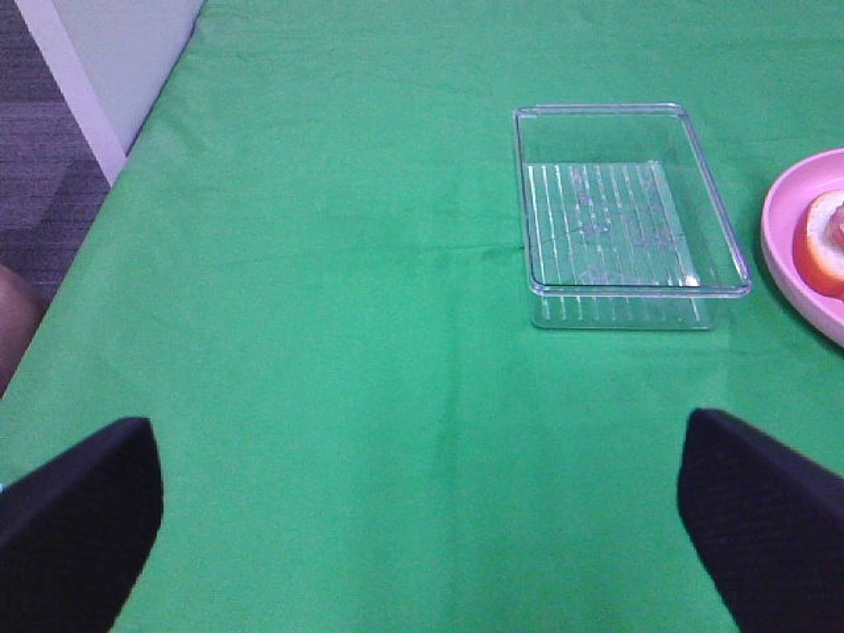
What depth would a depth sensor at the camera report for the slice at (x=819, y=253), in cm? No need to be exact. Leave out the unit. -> 45
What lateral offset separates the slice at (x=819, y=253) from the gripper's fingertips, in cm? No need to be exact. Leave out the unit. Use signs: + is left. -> -28
